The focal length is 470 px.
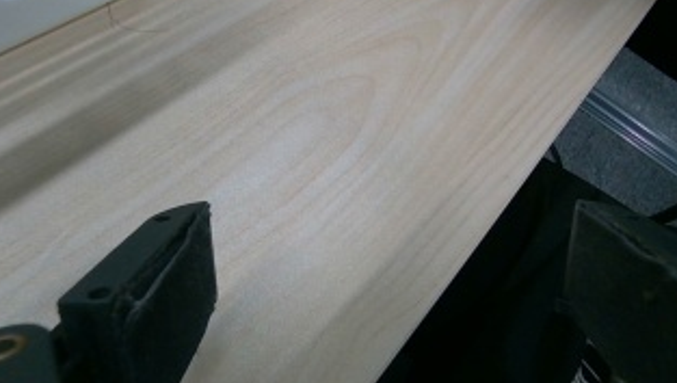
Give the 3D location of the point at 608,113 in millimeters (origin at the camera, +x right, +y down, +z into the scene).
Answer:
(622, -179, 1053)

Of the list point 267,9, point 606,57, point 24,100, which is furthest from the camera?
point 606,57

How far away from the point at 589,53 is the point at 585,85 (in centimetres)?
2.1

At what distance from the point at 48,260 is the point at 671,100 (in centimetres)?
136.4

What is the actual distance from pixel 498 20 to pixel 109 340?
0.187 meters

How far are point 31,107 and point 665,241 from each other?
15.2cm

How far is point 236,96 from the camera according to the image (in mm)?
147

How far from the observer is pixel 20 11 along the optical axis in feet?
0.429

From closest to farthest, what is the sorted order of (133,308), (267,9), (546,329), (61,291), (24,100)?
(133,308) → (61,291) → (24,100) → (267,9) → (546,329)

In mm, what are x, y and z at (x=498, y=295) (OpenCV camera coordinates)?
(77, 50, 224)

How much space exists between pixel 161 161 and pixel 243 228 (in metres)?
0.030

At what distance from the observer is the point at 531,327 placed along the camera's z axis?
21.5 cm

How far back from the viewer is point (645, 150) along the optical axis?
1.020 m

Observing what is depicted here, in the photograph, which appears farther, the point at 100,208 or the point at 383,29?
the point at 383,29

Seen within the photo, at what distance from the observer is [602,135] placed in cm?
101.6

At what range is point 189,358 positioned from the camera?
3.12 inches

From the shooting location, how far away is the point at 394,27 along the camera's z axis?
178mm

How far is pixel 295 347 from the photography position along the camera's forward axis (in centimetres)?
11.4

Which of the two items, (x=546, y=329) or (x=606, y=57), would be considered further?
(x=546, y=329)

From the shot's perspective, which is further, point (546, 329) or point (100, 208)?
point (546, 329)

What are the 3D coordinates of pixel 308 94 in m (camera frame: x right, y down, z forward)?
(-0.010, -0.032, 0.153)

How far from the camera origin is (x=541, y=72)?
0.182 m

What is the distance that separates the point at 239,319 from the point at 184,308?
38 millimetres
